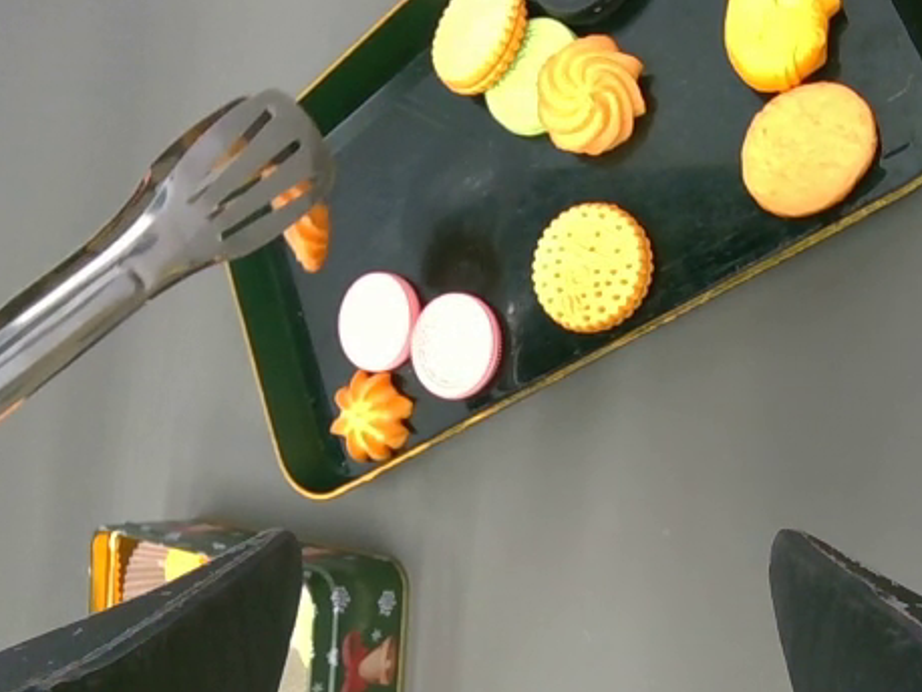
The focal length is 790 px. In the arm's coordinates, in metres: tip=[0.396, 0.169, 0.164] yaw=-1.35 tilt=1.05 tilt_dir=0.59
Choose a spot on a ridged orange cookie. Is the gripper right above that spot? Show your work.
Ridged orange cookie: at (484, 21)
Going straight down, the gripper lands at: (760, 525)
Offset right in the image ≈ -0.100 m
Offset up in the image ≈ 0.200 m
Image right, in the arm's axes = (cos(yaw), sin(yaw)) = (cos(-1.35), sin(-1.35)) = (0.219, -0.976)
Image up, in the arm's axes = (-sin(yaw), cos(yaw)) = (0.976, 0.219)
Move = offset right × image right + offset up × image up = -0.100 × (0.219, -0.976) + 0.200 × (0.976, 0.219) = (0.173, 0.141) m
Target = tip + move = (0.396, 0.169) + (0.173, 0.141) = (0.569, 0.310) m
Length of the move = √(0.173² + 0.141²) = 0.223 m
Lined up (within 0.02 m)? 0.223 ≥ 0.02, so no
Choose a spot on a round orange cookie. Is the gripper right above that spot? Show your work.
Round orange cookie: at (810, 143)
Going straight down, the gripper lands at: (760, 525)
Offset right in the image ≈ 0.024 m
Offset up in the image ≈ 0.124 m
Image right, in the arm's axes = (cos(yaw), sin(yaw)) = (cos(-1.35), sin(-1.35)) = (0.219, -0.976)
Image up, in the arm's axes = (-sin(yaw), cos(yaw)) = (0.976, 0.219)
Move = offset right × image right + offset up × image up = 0.024 × (0.219, -0.976) + 0.124 × (0.976, 0.219) = (0.126, 0.004) m
Target = tip + move = (0.396, 0.169) + (0.126, 0.004) = (0.522, 0.173) m
Length of the move = √(0.126² + 0.004²) = 0.126 m
Lined up (within 0.02 m)? 0.126 ≥ 0.02, so no
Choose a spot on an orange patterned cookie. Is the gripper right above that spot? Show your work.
Orange patterned cookie: at (590, 97)
Going straight down, the gripper lands at: (760, 525)
Offset right in the image ≈ -0.051 m
Offset up in the image ≈ 0.155 m
Image right, in the arm's axes = (cos(yaw), sin(yaw)) = (cos(-1.35), sin(-1.35)) = (0.219, -0.976)
Image up, in the arm's axes = (-sin(yaw), cos(yaw)) = (0.976, 0.219)
Move = offset right × image right + offset up × image up = -0.051 × (0.219, -0.976) + 0.155 × (0.976, 0.219) = (0.140, 0.084) m
Target = tip + move = (0.396, 0.169) + (0.140, 0.084) = (0.536, 0.253) m
Length of the move = √(0.140² + 0.084²) = 0.163 m
Lined up (within 0.02 m)? 0.163 ≥ 0.02, so no
